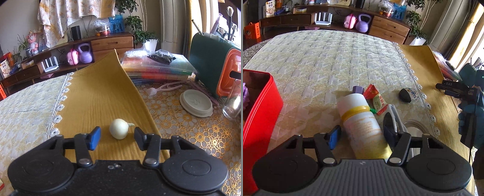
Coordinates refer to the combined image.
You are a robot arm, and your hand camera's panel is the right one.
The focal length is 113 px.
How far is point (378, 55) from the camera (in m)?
0.335
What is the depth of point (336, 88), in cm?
21.3
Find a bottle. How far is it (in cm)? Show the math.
Position in the image: (361, 120)
Edge pixels: (347, 135), (377, 121)
Span in pixels = sqrt((377 - 347)^2 + (135 - 121)^2) = 33 px
True span: about 4.0 cm
Depth = focal length * true span / span in pixels = 113 * 4.0 / 33 = 13.7 cm
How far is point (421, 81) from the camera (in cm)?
31.7
